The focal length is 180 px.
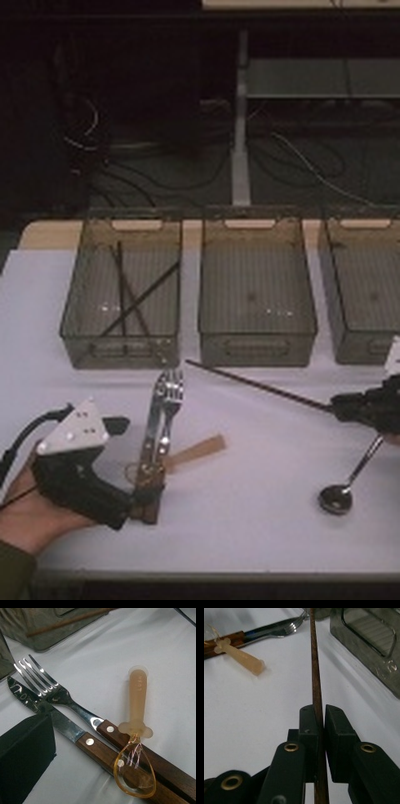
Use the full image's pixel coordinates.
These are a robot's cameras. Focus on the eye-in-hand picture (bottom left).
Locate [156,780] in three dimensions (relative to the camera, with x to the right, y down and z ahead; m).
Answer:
(0.040, 0.051, 0.118)

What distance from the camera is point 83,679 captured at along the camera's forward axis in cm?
19.5

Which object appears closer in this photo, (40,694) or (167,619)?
(40,694)

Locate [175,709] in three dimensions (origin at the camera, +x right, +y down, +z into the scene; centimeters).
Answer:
(7.7, 0.4, 16.6)

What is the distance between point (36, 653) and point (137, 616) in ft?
0.579

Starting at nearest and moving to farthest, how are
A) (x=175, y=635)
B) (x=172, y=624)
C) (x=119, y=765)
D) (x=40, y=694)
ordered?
(x=119, y=765)
(x=40, y=694)
(x=175, y=635)
(x=172, y=624)

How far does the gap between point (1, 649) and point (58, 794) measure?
142mm

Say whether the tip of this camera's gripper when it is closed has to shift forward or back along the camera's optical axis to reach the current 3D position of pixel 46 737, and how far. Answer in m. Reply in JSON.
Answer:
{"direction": "back", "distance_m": 0.031}

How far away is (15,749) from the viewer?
0.063 m

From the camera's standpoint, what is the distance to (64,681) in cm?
19.5

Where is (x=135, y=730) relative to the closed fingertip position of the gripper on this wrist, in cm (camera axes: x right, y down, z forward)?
(0.2, 1.1, 2.1)

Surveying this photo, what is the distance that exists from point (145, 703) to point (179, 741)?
4.8cm

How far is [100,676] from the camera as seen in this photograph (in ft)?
0.648

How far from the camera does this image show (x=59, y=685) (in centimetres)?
18.6

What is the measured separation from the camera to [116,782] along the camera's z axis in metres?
0.116

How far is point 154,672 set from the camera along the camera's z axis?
0.202m

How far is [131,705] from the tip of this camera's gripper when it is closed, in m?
0.039

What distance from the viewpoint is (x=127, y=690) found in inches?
7.26

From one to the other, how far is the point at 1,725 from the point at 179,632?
0.263m

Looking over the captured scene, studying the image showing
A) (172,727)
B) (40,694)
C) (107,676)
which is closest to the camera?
(172,727)

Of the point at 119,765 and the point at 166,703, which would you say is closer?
the point at 119,765

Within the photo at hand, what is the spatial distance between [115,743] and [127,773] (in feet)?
0.085

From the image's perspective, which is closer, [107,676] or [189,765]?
[189,765]

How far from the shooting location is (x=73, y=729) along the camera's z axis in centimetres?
14.9

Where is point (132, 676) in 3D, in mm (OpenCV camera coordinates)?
(34, -29, 172)

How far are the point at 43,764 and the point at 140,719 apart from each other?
0.277 ft

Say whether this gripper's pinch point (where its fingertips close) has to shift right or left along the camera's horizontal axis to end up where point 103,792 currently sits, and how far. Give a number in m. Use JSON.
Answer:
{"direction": "left", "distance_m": 0.022}
